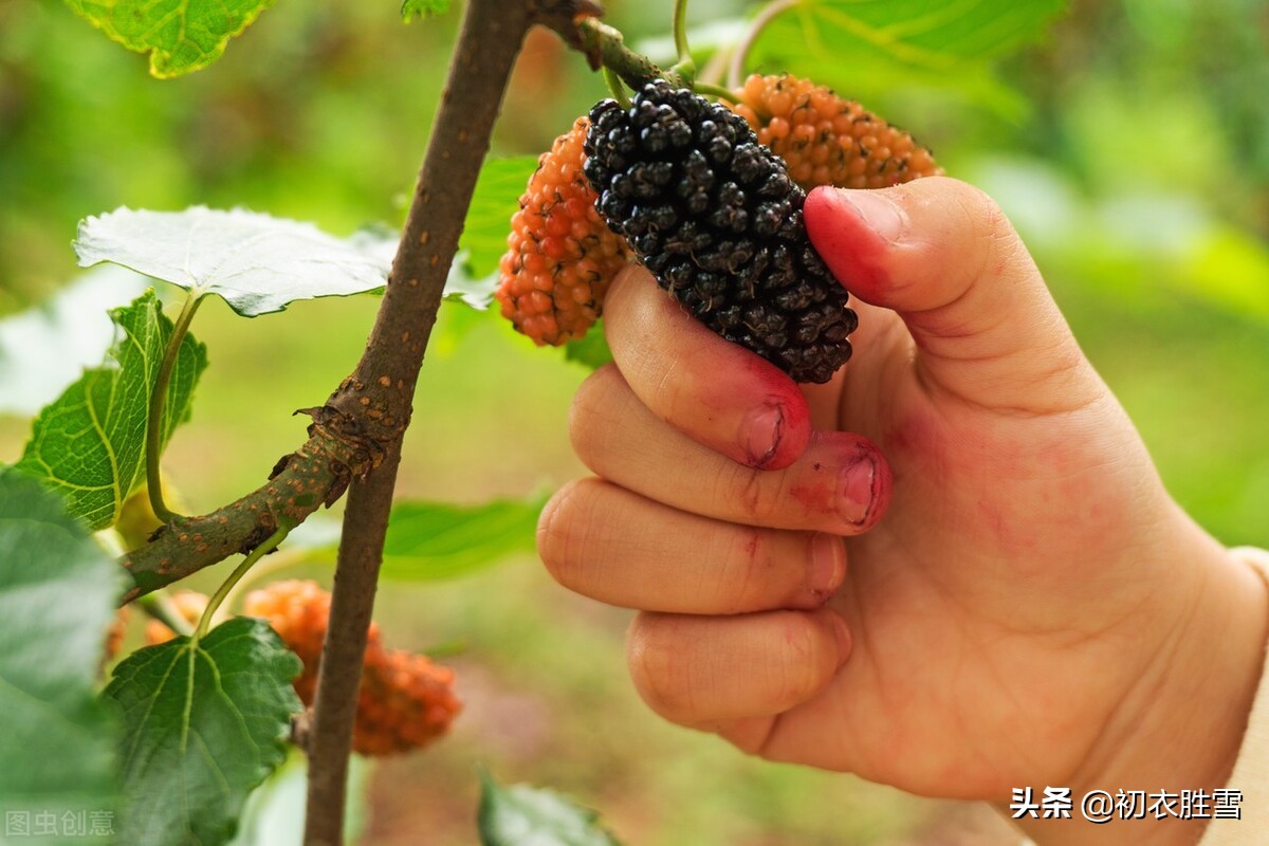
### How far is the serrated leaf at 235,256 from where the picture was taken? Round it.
Somewhere near 16 centimetres.

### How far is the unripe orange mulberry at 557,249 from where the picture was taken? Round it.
Somewhere near 16 centimetres.

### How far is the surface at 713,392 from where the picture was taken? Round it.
Somewhere near 16 centimetres.

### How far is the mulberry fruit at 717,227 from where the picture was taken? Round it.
Somewhere near 15 centimetres.

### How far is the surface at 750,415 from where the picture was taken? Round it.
Somewhere near 16 centimetres.

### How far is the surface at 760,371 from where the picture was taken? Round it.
Somewhere near 16 centimetres.

